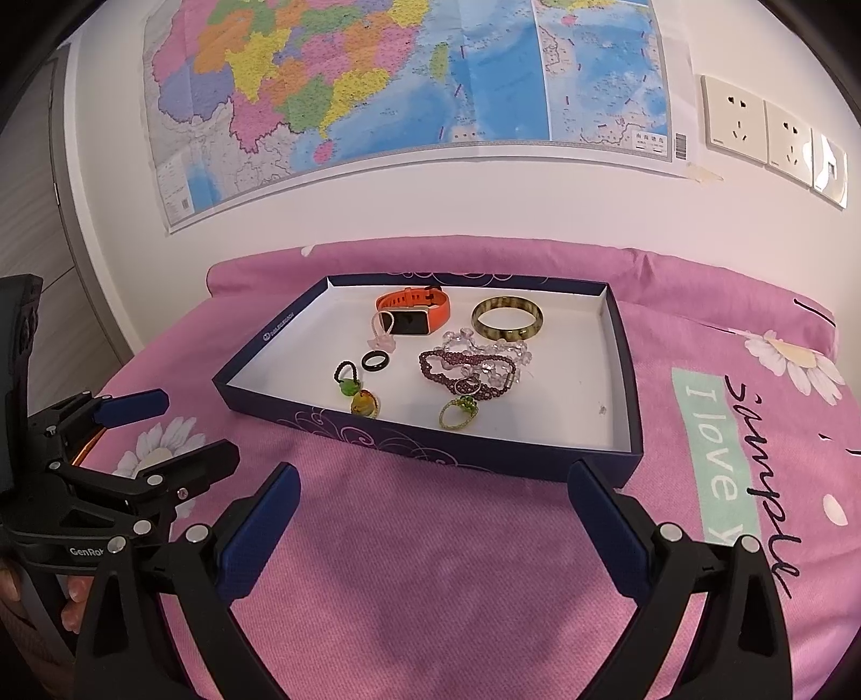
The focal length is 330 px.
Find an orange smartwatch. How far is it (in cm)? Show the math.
Position in the image: (415, 309)
Edge pixels: (379, 313), (450, 309)
Size in pixels = √((450 − 379)² + (313 − 309)²) = 71 px
Real size ≈ 6.1 cm
Depth = focal length × real size ÷ size in pixels = 330 × 6.1 ÷ 71 = 28.4 cm
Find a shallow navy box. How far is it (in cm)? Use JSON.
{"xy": [301, 418], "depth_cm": 20.0}
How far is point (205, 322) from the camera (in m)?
0.40
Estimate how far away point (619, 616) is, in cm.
9.7
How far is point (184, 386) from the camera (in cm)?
27.7
